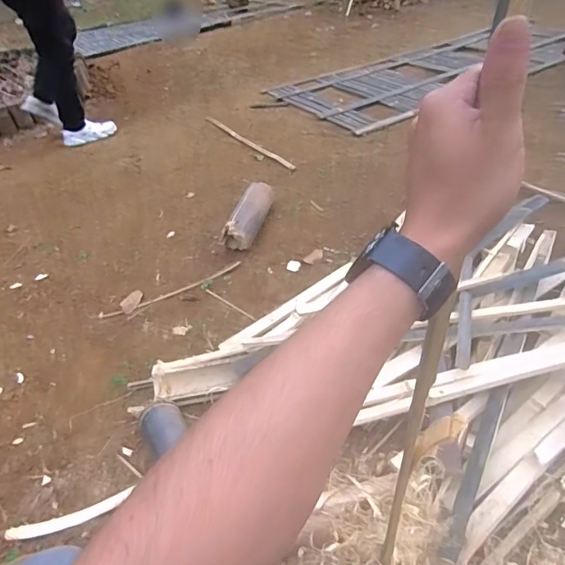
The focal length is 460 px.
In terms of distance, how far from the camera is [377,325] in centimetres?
25.2

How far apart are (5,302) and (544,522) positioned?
147.6 centimetres

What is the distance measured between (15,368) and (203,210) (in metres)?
0.86

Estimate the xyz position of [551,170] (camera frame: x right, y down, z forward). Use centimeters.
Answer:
(106.1, -44.6, 188.1)

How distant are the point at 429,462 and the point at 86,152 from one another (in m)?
2.12

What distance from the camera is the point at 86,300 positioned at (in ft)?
4.61

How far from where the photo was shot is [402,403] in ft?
3.17

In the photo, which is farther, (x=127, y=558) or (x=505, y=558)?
(x=505, y=558)

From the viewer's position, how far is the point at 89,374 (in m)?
1.17

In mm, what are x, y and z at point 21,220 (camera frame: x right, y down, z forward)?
(-1051, -248, 1819)

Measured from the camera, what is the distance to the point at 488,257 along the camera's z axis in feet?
4.47

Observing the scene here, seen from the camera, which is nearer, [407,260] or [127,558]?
[127,558]

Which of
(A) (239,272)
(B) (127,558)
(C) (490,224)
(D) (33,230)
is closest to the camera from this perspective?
(B) (127,558)

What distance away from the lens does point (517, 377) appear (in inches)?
38.95

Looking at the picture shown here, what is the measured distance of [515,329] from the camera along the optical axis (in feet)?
3.72

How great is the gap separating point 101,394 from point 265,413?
1.02 m

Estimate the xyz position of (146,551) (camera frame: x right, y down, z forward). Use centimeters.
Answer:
(-5.8, 11.5, 19.8)

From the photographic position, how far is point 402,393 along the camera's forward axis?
3.174 feet

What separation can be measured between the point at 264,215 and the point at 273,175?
0.38 meters

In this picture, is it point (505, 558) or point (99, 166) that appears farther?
point (99, 166)

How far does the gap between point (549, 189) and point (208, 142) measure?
1.50 metres

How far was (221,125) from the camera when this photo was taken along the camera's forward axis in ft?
7.97

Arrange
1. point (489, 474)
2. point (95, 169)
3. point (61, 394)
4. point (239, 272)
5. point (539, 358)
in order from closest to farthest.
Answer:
1. point (489, 474)
2. point (539, 358)
3. point (61, 394)
4. point (239, 272)
5. point (95, 169)
